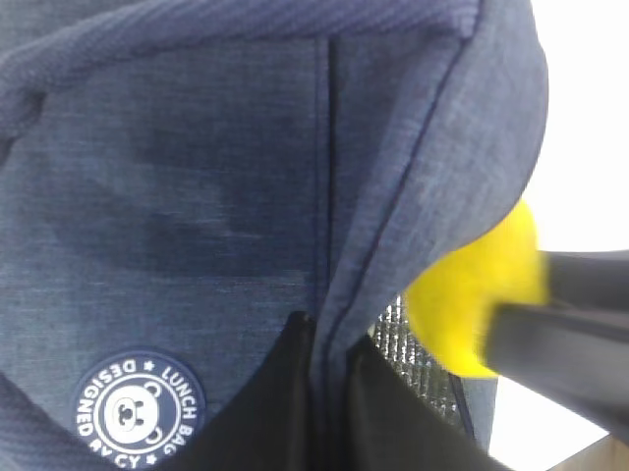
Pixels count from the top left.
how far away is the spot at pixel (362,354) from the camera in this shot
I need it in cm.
Approx. 9.5 centimeters.

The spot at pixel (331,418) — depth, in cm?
Approx. 9.1 centimeters.

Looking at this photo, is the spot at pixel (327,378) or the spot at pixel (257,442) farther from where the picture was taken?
The spot at pixel (327,378).

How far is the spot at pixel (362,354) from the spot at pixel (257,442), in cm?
Approx. 3.2 centimeters.

